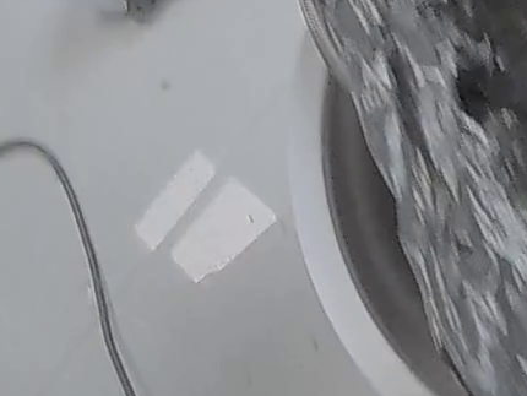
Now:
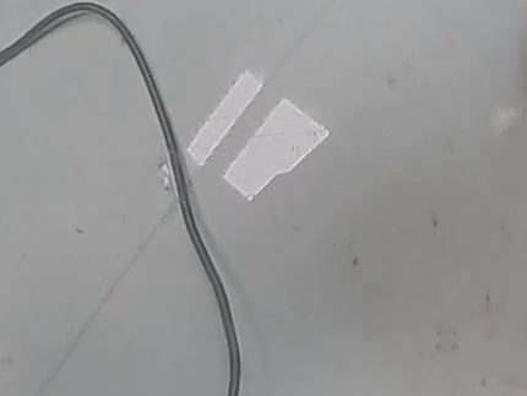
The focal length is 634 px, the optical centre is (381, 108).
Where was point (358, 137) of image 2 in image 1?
[253, 271]
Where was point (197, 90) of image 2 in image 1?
[118, 223]
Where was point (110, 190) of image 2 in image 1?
[42, 306]
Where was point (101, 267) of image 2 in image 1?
[32, 373]
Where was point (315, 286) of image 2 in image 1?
out of view
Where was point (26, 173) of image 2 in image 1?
out of view
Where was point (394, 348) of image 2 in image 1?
out of view
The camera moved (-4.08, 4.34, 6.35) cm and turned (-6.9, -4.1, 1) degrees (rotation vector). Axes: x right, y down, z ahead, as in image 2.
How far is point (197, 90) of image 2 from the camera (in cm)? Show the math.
Same point in image 1: (118, 223)
Lens distortion: too large to triangulate
Depth by eye ≈ 38.4 cm
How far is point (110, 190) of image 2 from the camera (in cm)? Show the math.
Same point in image 1: (42, 306)
Lens distortion: too large to triangulate
Depth by eye ≈ 38.3 cm
